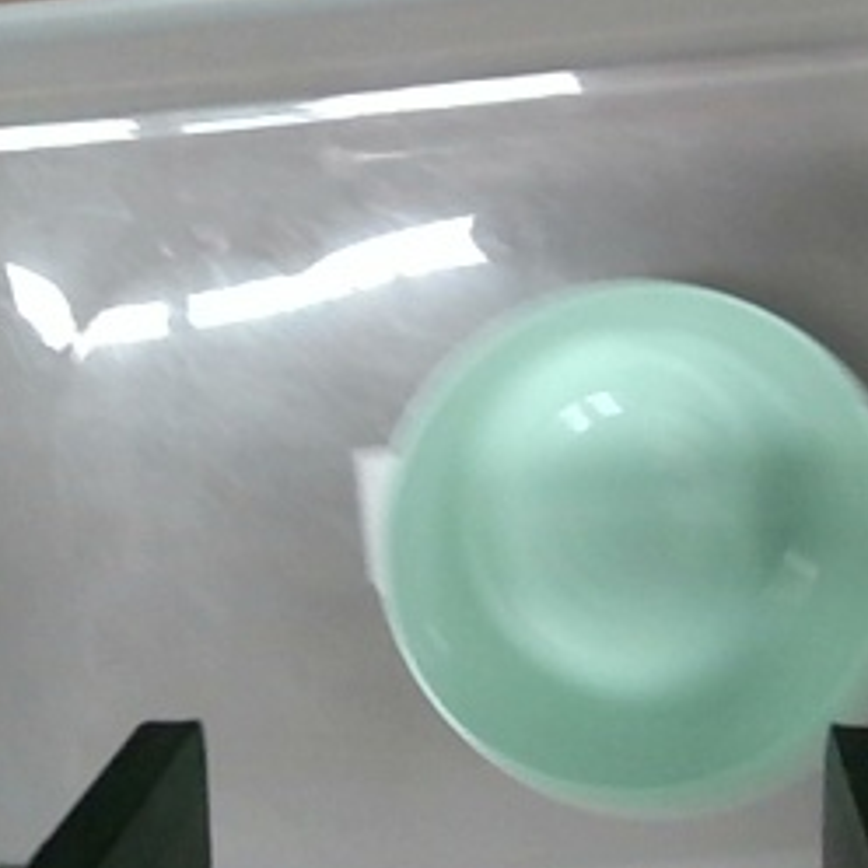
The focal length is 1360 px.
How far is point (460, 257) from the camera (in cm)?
35.2
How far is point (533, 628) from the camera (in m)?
0.359
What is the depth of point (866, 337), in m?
0.353
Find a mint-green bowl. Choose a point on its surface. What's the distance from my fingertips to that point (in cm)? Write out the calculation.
Where the fingertips would meet: pixel (514, 832), depth ≈ 16.4 cm
Mint-green bowl: pixel (652, 516), depth ≈ 35.6 cm
Forward = object depth − fingertip depth = 35.6 − 16.4 = 19.2 cm
Right of the fingertips ≈ 2.4 cm
Down from the fingertips ≈ -1.1 cm
Straight-line distance = √(forward² + right² + down²) = √(19.2² + 2.4² + (-1.1)²) = 19.4 cm
